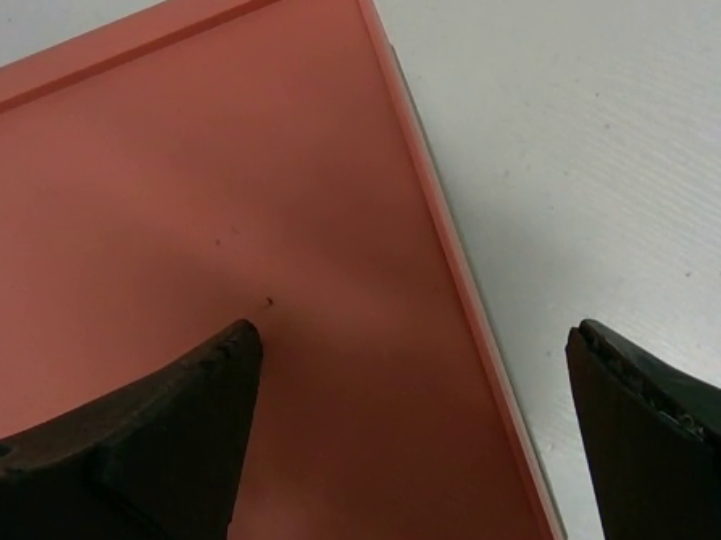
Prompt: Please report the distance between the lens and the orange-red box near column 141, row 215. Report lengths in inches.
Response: 6.4

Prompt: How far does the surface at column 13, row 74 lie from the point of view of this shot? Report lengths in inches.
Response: 6.6

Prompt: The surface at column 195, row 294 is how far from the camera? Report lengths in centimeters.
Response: 15.9

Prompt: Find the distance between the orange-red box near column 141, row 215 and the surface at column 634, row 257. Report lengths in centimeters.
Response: 20.7

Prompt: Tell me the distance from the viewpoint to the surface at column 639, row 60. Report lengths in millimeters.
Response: 274

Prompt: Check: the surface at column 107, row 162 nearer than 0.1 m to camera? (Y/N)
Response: N

